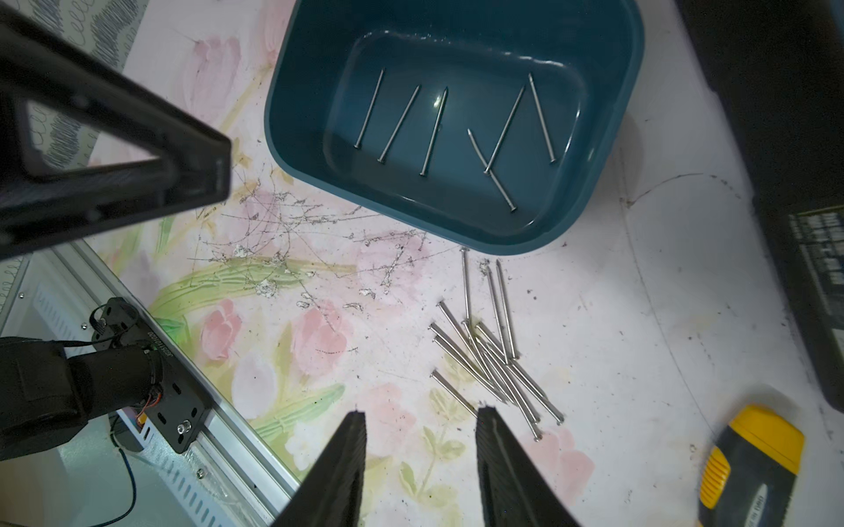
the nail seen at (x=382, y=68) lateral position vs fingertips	left: 3.6 centimeters
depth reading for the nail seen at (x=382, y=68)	27.5 centimeters
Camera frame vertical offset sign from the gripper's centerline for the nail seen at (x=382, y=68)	up
